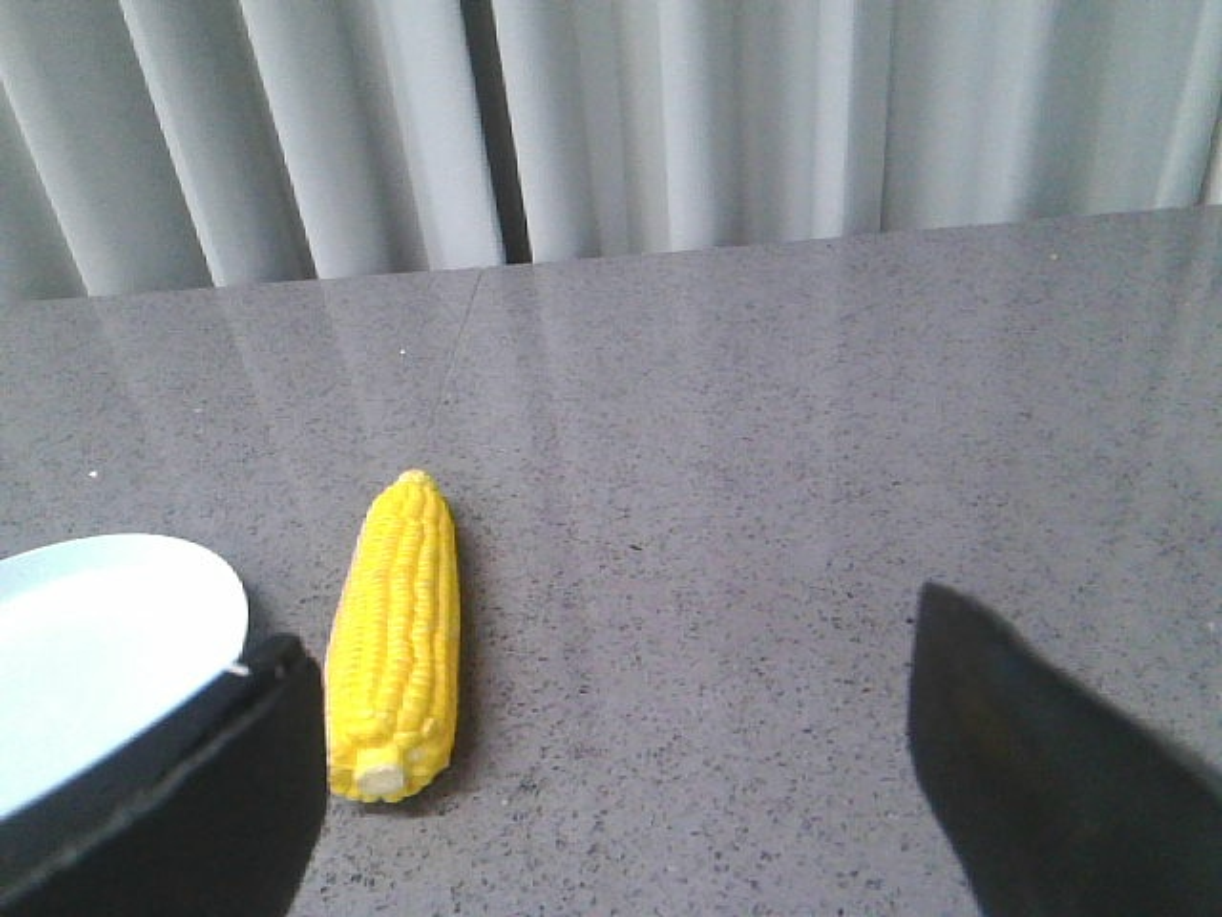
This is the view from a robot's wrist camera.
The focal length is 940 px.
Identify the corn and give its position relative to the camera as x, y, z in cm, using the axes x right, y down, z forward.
(-7.7, 7.9, 34.0)
